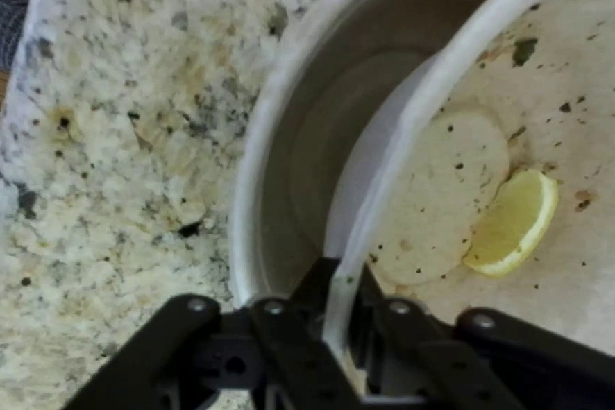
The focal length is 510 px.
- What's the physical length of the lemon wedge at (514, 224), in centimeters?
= 5.4
